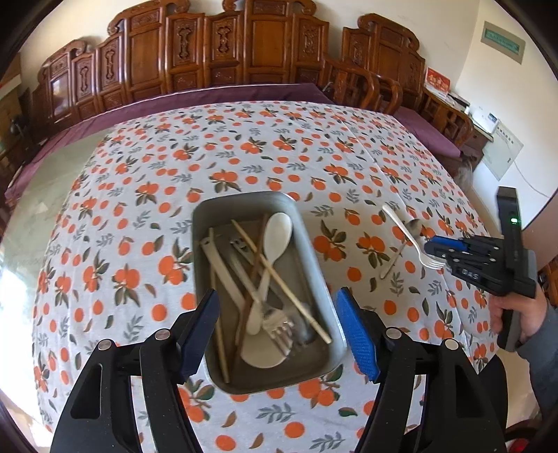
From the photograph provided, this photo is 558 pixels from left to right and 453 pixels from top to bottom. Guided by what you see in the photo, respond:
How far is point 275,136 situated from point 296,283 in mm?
332

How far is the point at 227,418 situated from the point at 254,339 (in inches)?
3.84

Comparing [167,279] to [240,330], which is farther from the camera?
[167,279]

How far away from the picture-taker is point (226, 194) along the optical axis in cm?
32.3

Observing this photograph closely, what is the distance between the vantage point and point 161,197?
309 mm

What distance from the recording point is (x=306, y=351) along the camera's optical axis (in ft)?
0.684

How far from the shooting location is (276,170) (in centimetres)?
36.5

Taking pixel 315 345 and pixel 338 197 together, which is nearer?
pixel 315 345

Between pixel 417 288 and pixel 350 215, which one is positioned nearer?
pixel 417 288

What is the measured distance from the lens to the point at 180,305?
0.222 m

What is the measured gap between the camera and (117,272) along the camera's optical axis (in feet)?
0.755

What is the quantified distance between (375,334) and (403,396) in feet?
0.116

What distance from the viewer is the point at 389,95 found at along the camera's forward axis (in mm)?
762

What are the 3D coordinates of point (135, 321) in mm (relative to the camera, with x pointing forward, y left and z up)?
(200, 172, -101)

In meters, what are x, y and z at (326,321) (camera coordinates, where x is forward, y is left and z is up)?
(0.206, -0.049, -0.087)

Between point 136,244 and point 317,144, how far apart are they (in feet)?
1.303

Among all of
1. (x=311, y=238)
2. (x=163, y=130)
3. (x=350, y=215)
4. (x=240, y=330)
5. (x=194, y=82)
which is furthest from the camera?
(x=194, y=82)

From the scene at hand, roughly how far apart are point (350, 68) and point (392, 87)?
209 mm

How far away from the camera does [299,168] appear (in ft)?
1.230

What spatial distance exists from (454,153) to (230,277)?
4.386 feet

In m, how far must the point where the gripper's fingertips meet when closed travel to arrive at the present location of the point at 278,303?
0.111

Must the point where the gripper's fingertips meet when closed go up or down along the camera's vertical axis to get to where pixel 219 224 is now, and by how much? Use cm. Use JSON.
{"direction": "up", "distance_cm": 5.2}

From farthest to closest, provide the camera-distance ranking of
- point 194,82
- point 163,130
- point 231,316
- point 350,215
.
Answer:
1. point 194,82
2. point 163,130
3. point 350,215
4. point 231,316

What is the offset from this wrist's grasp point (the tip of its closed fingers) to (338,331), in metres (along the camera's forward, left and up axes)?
(0.047, -0.055, -0.052)

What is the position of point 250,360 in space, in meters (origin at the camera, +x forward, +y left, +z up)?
(0.180, 0.027, -0.118)

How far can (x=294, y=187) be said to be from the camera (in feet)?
1.133

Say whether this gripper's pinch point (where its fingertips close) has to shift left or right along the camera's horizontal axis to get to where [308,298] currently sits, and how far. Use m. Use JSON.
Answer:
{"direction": "right", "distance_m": 0.035}
